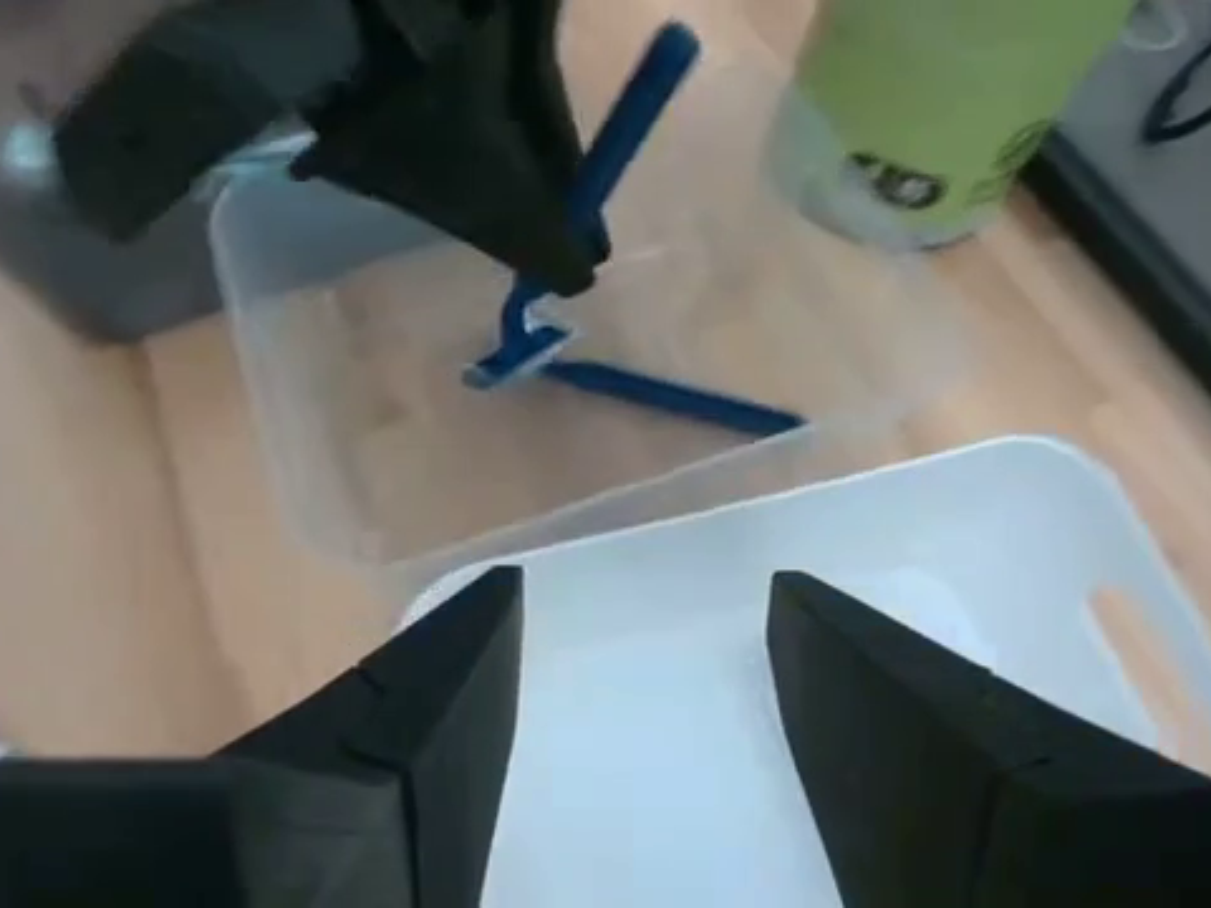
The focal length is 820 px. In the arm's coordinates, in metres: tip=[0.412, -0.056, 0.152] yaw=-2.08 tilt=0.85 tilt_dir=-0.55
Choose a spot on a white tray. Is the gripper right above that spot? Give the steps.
White tray: pixel (997, 634)
Spot straight below the gripper: (597, 763)
Gap right in the image ≈ 0.128 m
Gap up in the image ≈ 0.039 m
Image right, in the arm's axes = (cos(yaw), sin(yaw)) = (cos(-2.08), sin(-2.08)) = (-0.487, -0.873)
Image up, in the arm's axes = (-sin(yaw), cos(yaw)) = (0.873, -0.487)
Move = gap right × image right + gap up × image up = 0.128 × (-0.487, -0.873) + 0.039 × (0.873, -0.487) = (-0.028, -0.131) m
New position = tip + move = (0.412, -0.056) + (-0.028, -0.131) = (0.384, -0.187) m
Length of the move = √((-0.028)² + (-0.131)²) = 0.134 m
Lined up (within 0.02 m)? 0.134 ≥ 0.02, so no
